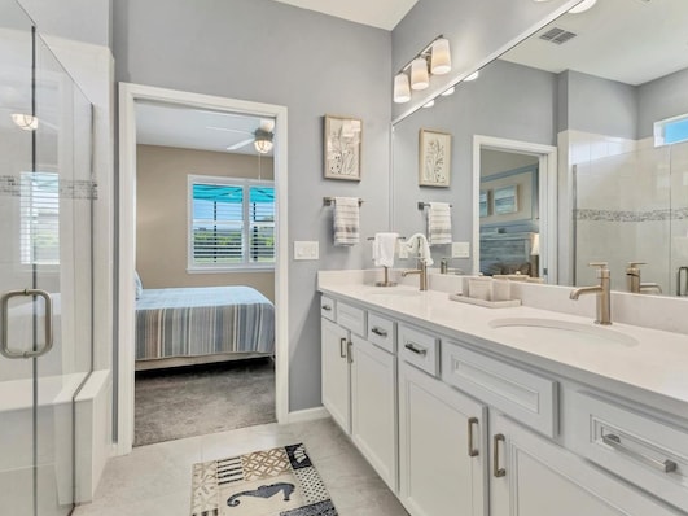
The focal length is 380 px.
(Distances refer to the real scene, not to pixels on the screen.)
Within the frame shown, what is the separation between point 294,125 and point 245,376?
87.7 inches

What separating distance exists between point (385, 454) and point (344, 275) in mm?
1229

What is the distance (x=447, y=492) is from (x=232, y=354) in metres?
2.71

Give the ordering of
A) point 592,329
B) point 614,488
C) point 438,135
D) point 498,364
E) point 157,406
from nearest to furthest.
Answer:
point 614,488 → point 498,364 → point 592,329 → point 438,135 → point 157,406

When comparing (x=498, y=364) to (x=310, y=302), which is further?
(x=310, y=302)

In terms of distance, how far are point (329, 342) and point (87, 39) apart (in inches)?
85.0

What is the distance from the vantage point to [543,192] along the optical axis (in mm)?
1561

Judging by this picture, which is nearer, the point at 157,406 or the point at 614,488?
the point at 614,488

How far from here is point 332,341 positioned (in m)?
2.28

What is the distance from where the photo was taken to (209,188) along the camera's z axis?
571 cm

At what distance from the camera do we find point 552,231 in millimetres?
1530

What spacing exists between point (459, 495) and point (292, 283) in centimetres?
160

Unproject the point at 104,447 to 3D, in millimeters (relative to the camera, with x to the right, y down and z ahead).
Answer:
(-1244, 987, 1993)

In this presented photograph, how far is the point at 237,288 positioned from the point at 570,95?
13.1ft

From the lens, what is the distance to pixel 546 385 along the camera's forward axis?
0.87 m

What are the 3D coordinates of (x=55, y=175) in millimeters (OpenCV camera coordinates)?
(-1351, -385, 1786)

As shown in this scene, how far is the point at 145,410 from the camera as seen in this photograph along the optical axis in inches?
106

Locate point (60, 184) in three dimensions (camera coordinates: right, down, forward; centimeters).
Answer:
(-135, -35, 182)

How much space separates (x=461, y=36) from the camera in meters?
2.10

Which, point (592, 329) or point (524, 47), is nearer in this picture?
point (592, 329)

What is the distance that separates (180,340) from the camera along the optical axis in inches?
132

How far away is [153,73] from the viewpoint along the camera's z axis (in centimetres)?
221

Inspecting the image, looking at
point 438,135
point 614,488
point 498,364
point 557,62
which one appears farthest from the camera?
point 438,135
